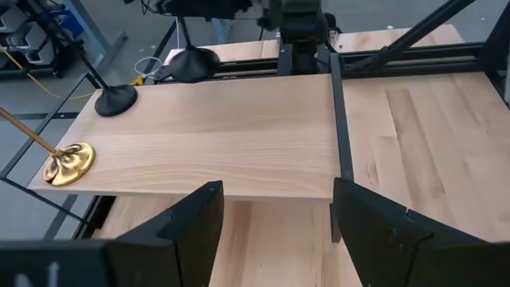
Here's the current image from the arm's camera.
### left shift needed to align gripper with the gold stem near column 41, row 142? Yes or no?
yes

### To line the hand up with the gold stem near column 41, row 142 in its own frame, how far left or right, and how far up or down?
27.6 centimeters left and 4.7 centimeters down

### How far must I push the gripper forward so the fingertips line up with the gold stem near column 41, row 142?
19.9 centimeters

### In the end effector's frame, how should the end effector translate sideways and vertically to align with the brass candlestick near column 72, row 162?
25.4 centimeters left and 7.9 centimeters down

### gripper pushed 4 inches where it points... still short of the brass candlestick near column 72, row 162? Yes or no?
yes

